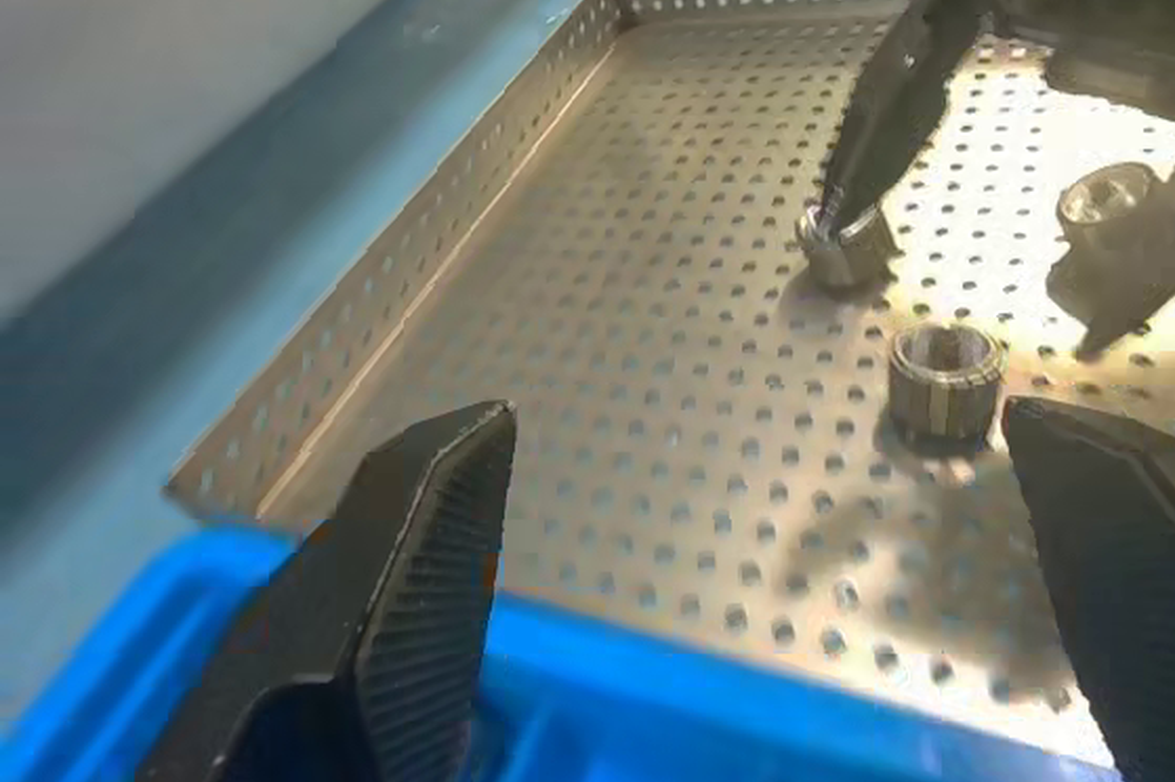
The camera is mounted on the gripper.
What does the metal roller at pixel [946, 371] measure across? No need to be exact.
Around 33 mm

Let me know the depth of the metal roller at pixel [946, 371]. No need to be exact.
Around 275 mm

